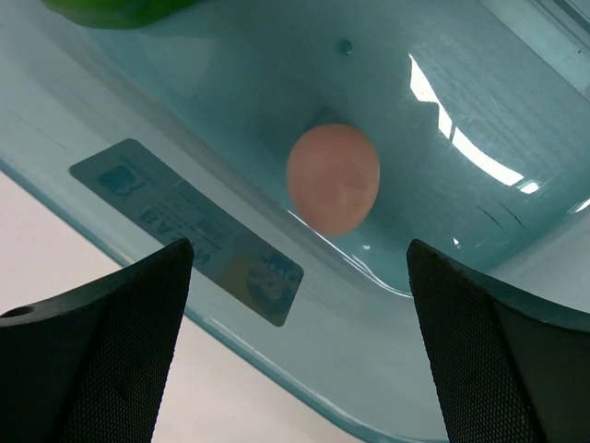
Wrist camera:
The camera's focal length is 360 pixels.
(1) Depth reading at the pale pink egg at pixel (333, 177)? (in mm)
Solution: 172 millimetres
(2) How far does pixel (391, 283) lie from the point of view of this shot? (in mm)
Solution: 225 millimetres
(3) Work out how far pixel (395, 82) is from the camera's viewpoint. (in mm)
Solution: 178 millimetres
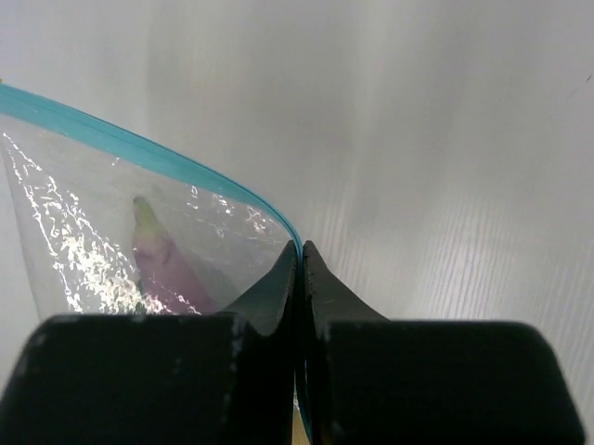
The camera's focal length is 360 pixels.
(4) Depth reading at the teal zipper at pixel (140, 145)? (in mm)
Solution: 315 millimetres
(5) How far does pixel (140, 155) lie from the point of view of this shot? (in mm)
Solution: 315 millimetres
(6) Work out how far pixel (345, 312) is from the camera's viewpoint. (in mm)
Solution: 89 millimetres
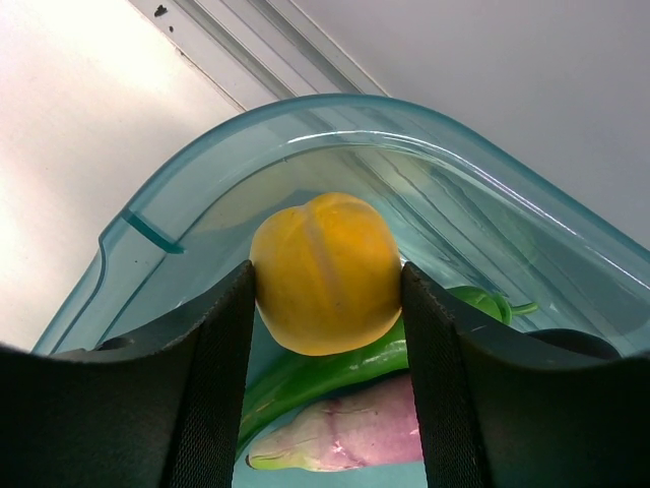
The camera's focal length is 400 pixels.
(7) Depth reading at the purple eggplant at pixel (345, 432)? (in mm)
Solution: 151 millimetres
(8) How far does the translucent teal tray at pixel (254, 132) lie from the point of view of this shot? (in mm)
Solution: 115 millimetres
(9) Work out how far the yellow toy pepper at pixel (325, 269) is from the camera's viewpoint. (in mm)
Solution: 128 millimetres
